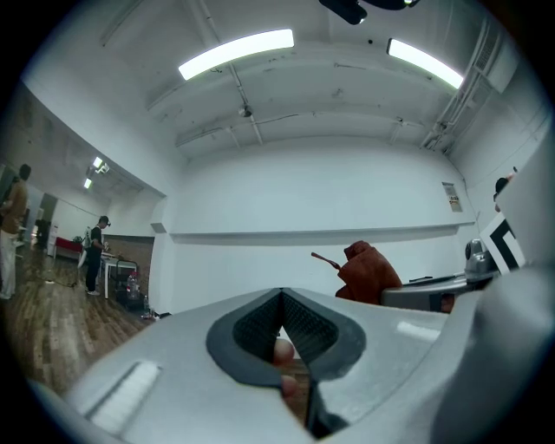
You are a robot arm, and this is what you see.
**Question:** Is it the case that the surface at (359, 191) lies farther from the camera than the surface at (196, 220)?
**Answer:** no

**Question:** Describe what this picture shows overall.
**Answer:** This is a wide fisheye view of a large room with white walls, a wood-look floor and bright ceiling lights. A grey gripper with dark jaws fills the foreground, and a reddish-brown object stands behind it against the wall. A few people are standing on the left side of the room.

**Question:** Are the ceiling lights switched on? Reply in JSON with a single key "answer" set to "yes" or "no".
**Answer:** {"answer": "yes"}

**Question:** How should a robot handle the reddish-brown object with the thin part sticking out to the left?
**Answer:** Grip it gently by its thicker body and avoid pulling on the thin part that sticks out.

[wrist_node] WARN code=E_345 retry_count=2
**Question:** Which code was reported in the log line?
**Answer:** The log line reported code E_345.

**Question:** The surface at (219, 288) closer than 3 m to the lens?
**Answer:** yes

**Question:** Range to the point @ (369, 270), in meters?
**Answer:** 0.14

